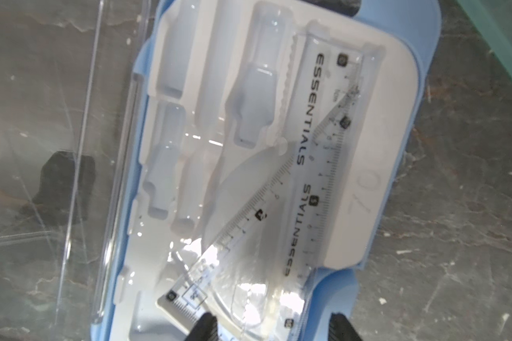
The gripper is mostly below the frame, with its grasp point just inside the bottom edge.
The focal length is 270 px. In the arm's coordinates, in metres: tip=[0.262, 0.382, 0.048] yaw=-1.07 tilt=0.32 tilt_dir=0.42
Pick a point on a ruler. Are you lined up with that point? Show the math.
Ruler: pixel (260, 315)
Going straight down, the gripper lands at: (277, 295)
Offset right in the picture ≈ -0.007 m
Offset up in the picture ≈ -0.010 m
Picture right, in the arm's axes = (cos(yaw), sin(yaw)) = (cos(-1.07), sin(-1.07)) = (0.480, -0.877)
Picture up, in the arm's axes = (-sin(yaw), cos(yaw)) = (0.877, 0.480)
Move = offset right × picture right + offset up × picture up = -0.007 × (0.480, -0.877) + (-0.010) × (0.877, 0.480) = (-0.012, 0.001) m
New position = tip + move = (0.262, 0.382) + (-0.012, 0.001) = (0.250, 0.383) m
Length of the move = √((-0.012)² + 0.001²) = 0.012 m
Lined up (within 0.02 m)? 0.012 < 0.02, so yes
